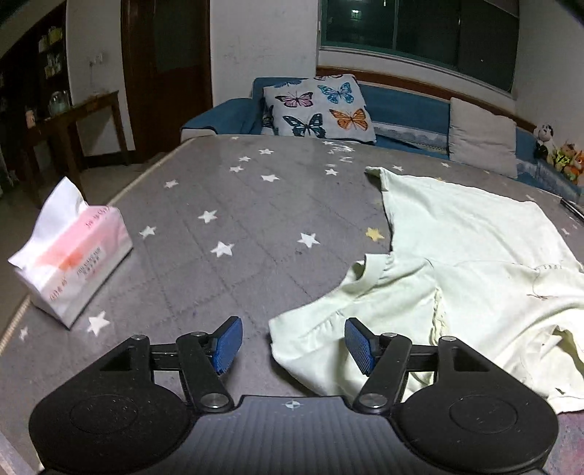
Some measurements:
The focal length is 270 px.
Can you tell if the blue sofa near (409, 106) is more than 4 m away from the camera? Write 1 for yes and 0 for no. 0
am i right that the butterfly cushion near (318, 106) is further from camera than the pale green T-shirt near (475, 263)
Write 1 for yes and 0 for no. 1
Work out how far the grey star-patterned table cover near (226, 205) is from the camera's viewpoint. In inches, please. Looks like 13.1 in.
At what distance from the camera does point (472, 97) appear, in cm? It's roughly 180.5 cm from the lens.
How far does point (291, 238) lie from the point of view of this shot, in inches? The camera is 11.2 in from point (291, 238).
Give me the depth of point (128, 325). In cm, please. The depth is 19.4 cm.
